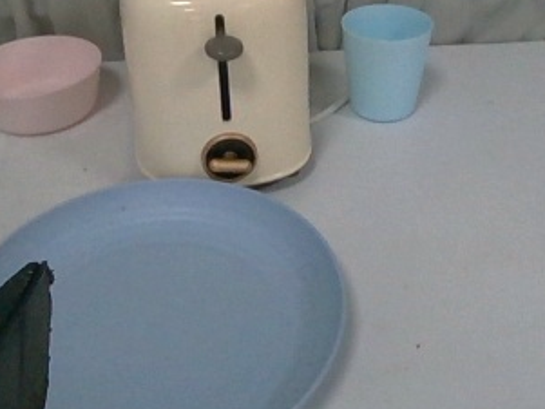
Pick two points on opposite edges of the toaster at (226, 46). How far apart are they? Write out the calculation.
True size ≈ 12.6 cm
Edges: (125, 49), (306, 44)
Size in the image = √((306 - 125)² + (49 - 44)²) = 181 px
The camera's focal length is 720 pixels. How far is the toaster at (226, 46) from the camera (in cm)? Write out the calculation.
Depth = focal length × true size / size in the image = 720 × 12.6 / 181 = 50.1 cm
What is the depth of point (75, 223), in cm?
49.2
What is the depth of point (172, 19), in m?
0.473
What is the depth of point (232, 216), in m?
0.500
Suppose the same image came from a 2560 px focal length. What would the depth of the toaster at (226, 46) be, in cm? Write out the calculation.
Depth = focal length × true size / size in the image = 2560 × 12.6 / 181 = 178.2 cm
